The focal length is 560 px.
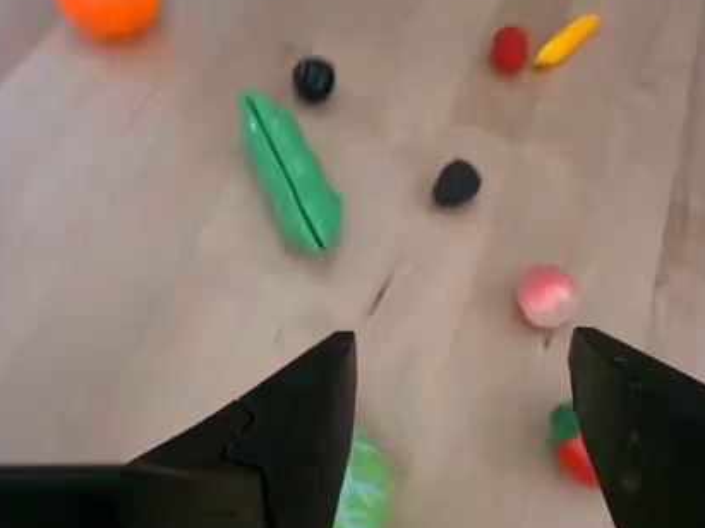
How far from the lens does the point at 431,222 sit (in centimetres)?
28.7

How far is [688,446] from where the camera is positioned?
6.3 cm

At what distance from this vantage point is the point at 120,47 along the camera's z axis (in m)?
0.32

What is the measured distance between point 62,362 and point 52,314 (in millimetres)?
22

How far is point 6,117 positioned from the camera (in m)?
0.28

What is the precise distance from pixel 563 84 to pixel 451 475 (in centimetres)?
24.8

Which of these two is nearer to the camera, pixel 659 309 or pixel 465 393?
pixel 465 393

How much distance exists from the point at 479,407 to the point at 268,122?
0.17 meters

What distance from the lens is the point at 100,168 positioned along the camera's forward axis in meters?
0.28

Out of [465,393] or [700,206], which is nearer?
[465,393]

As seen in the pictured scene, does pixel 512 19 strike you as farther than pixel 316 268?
Yes

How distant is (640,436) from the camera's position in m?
0.07

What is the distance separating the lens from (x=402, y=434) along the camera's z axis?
0.778 feet

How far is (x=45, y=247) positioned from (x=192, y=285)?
67mm

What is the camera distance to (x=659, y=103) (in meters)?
0.34

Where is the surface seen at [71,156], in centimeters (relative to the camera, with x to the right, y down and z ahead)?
(-13.6, -5.2, 28.0)

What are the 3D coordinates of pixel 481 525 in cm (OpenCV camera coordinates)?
(5.3, 10.7, 22.4)
